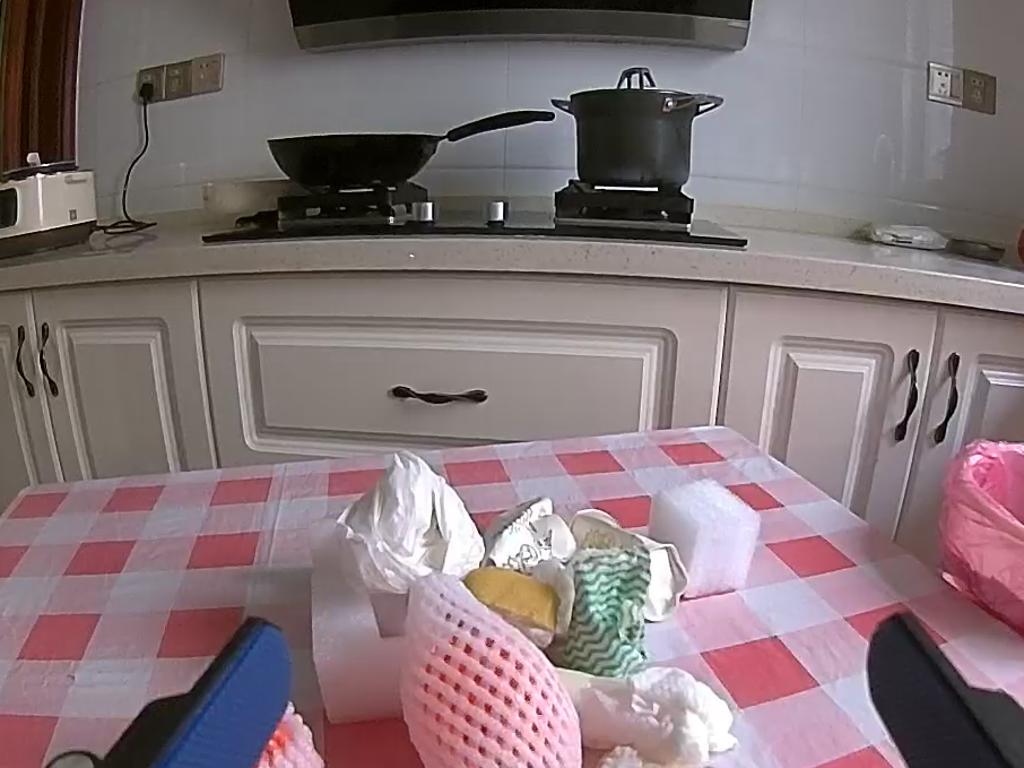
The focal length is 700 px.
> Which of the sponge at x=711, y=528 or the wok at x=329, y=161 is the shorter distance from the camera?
the sponge
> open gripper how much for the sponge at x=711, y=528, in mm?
58 mm
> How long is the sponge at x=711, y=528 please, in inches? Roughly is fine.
3 in
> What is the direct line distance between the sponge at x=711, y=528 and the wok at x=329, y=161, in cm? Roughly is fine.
88 cm
